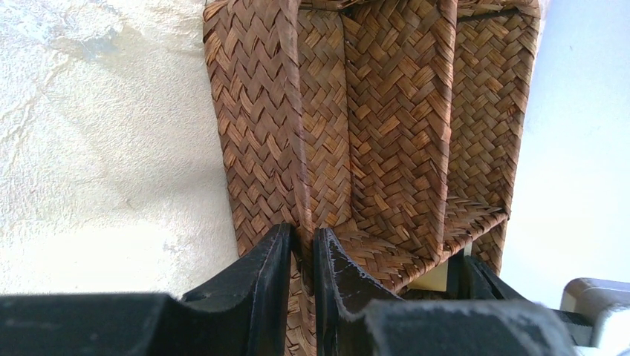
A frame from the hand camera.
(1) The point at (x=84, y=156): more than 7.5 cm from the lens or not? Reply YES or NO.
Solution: YES
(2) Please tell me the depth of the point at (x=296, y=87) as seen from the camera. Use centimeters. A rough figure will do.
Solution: 13 cm
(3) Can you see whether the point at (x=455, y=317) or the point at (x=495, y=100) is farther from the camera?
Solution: The point at (x=495, y=100)
